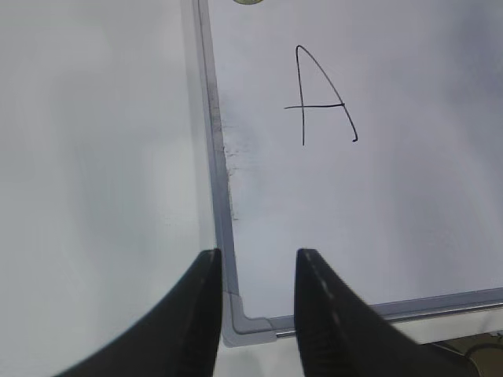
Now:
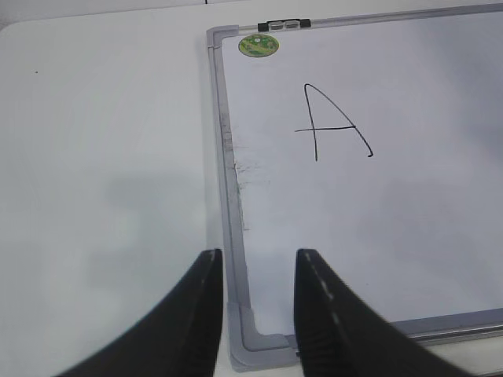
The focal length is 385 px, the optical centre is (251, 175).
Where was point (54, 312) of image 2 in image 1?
[68, 297]
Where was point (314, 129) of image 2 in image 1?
[303, 107]
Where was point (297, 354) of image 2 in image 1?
[277, 336]
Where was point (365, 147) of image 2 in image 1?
[351, 129]
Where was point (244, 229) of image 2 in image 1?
[234, 219]
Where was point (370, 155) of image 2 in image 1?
[355, 139]
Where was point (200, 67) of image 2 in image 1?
[183, 17]
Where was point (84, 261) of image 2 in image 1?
[88, 248]
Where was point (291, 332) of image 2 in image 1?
[273, 316]
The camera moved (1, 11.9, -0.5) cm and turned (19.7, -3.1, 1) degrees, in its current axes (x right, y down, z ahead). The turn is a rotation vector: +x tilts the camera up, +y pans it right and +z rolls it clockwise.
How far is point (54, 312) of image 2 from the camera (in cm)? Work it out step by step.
Same point in image 1: (68, 297)
Lens distortion: small
Corrected for the turn = (68, 297) rotated by (-19.7, 3.1, -1) degrees = (64, 466)
Shift in y = 466 − 312 = 154 px
Pixels from centre = 466 − 175 = 291 px
Depth = (focal length × move down − pixels from centre × move ahead) / shift = (385 × 11.9 − 291 × (-0.5)) / 154 = (4581.5 − (-145.5)) / 154 = 4727 / 154 = 30.7 cm
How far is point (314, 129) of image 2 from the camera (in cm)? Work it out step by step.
Same point in image 1: (303, 107)
Lens distortion: small
Corrected for the turn = (303, 107) rotated by (-19.7, 3.1, -1) degrees = (324, 240)
Shift in y = 240 − 129 = 111 px
Pixels from centre = 240 − 175 = 65 px
Depth = (focal length × move down − pixels from centre × move ahead) / shift = (385 × 11.9 − 65 × (-0.5)) / 111 = (4581.5 − (-32.5)) / 111 = 4614 / 111 = 41.6 cm
